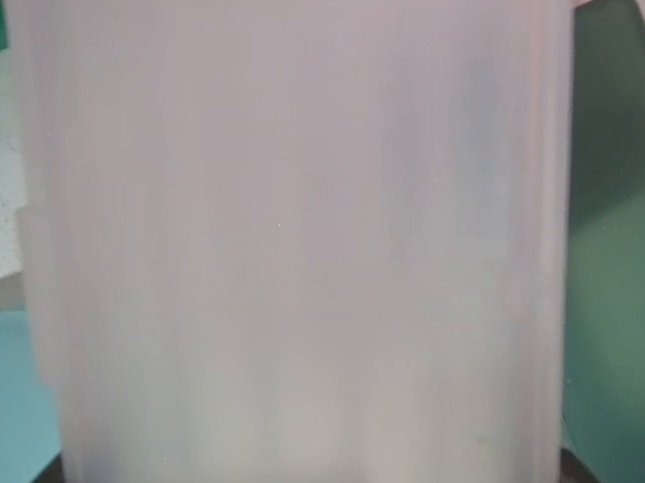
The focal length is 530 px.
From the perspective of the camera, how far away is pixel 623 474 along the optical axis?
199mm

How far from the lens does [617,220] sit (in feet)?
0.622

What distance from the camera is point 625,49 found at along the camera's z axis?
0.580 ft

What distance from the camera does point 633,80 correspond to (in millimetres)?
179

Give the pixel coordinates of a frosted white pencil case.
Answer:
(293, 72)

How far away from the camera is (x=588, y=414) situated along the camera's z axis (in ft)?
0.646
